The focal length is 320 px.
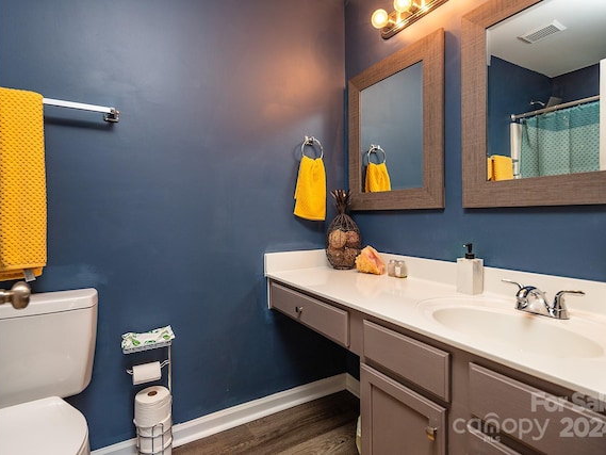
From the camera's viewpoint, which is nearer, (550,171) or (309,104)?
(550,171)

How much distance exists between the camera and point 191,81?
1586mm

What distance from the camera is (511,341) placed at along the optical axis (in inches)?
41.4

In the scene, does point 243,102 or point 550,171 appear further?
point 243,102

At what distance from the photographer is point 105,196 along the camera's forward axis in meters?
1.40

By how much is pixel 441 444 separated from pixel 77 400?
1.46m

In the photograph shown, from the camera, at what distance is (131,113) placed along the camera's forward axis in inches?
57.1

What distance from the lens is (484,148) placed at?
128cm

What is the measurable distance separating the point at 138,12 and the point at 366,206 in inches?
58.7

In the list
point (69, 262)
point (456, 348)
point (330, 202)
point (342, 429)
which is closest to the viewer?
point (456, 348)

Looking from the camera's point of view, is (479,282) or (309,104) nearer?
(479,282)

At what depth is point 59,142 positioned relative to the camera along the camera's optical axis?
4.31 ft

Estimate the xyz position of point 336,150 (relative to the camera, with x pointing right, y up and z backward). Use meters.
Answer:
(0.21, 0.49, -2.04)

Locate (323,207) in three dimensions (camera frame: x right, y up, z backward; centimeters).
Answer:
(12, 12, -193)

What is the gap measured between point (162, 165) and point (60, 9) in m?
0.73

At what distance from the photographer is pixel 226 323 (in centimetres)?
170

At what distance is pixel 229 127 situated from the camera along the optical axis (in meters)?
1.68

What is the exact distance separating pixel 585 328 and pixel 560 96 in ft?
2.53

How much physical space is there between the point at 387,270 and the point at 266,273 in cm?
66

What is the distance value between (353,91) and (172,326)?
170 cm

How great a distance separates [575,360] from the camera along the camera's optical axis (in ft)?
2.28

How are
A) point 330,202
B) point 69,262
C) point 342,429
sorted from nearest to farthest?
point 69,262 → point 342,429 → point 330,202

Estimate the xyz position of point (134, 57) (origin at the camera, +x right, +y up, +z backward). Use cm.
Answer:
(-78, 79, -145)
